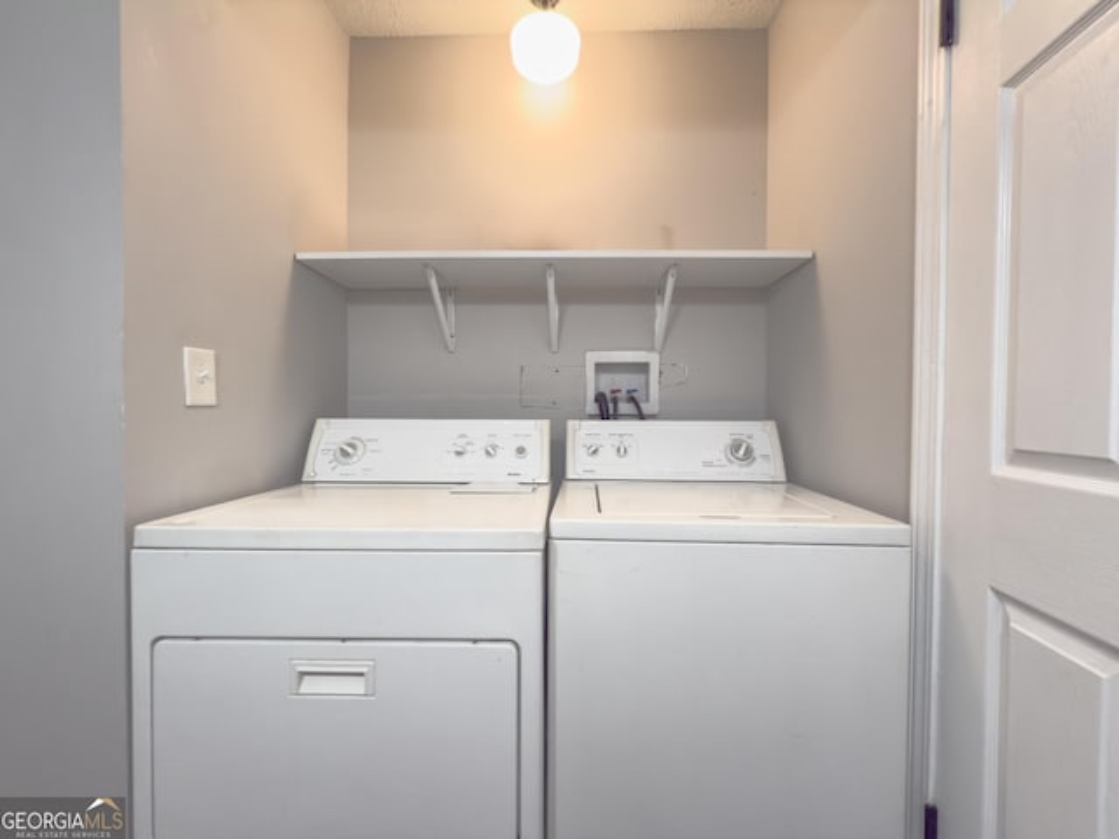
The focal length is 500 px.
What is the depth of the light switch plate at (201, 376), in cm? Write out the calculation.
Edge pixels: (198, 347), (199, 407)
Real size ~ 13.2 cm
Size in the image = sqrt((199 - 198)**2 + (407 - 347)**2) = 60 px
Depth = focal length * real size / size in the image = 500 * 13.2 / 60 = 110.0 cm
